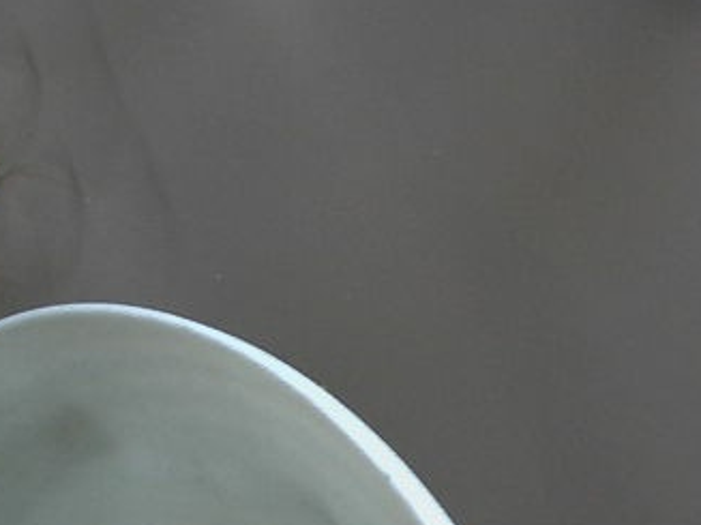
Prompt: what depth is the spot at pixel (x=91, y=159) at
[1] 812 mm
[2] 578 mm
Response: [2] 578 mm

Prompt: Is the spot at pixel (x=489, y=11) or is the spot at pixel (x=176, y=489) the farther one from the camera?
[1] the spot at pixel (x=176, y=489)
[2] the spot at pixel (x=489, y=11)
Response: [2] the spot at pixel (x=489, y=11)

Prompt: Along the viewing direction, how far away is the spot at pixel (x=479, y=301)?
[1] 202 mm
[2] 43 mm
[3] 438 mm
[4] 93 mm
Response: [3] 438 mm

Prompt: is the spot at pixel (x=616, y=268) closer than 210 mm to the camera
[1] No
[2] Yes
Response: [1] No

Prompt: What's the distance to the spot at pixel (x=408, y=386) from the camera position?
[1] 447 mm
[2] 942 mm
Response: [1] 447 mm

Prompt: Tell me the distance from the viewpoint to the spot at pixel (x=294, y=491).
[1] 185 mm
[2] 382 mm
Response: [1] 185 mm

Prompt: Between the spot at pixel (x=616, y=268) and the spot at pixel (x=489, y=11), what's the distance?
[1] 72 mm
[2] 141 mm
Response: [2] 141 mm

